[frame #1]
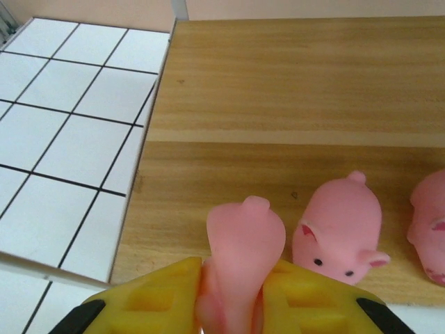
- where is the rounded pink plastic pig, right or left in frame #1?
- right
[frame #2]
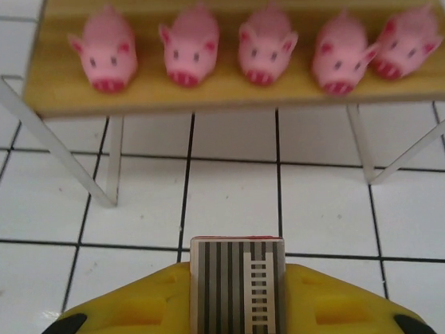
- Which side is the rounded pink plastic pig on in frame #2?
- left
